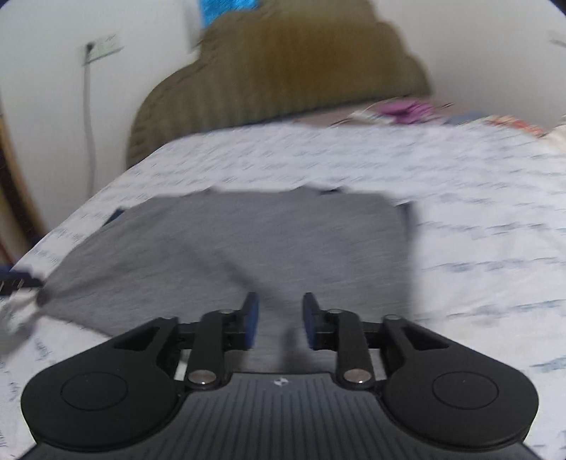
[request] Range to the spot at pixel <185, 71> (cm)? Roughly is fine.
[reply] It's 86 centimeters away.
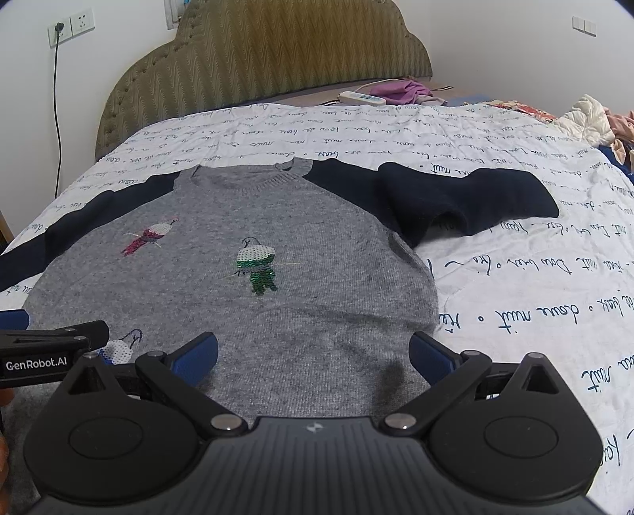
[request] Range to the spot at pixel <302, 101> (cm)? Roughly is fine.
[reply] It's 105 centimeters away.
